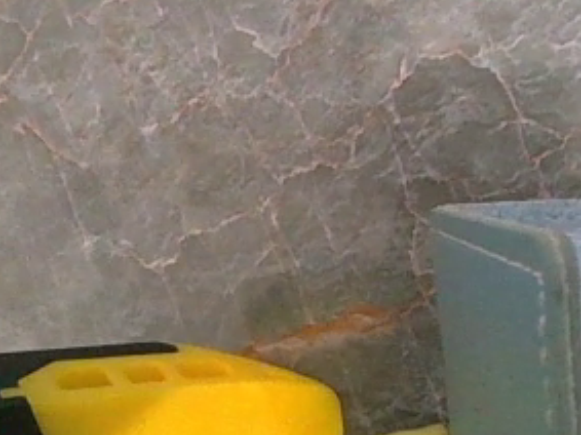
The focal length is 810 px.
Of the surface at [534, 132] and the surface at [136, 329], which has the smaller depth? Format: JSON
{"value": "surface at [534, 132]"}

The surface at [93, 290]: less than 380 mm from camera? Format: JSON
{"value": true}

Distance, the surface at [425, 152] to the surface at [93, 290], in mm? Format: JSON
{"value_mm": 106}

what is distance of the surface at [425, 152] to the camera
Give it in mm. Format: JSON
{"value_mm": 144}

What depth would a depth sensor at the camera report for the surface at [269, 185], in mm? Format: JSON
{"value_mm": 169}

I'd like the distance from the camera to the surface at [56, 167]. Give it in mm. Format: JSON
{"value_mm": 215}

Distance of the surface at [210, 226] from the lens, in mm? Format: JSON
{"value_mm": 183}

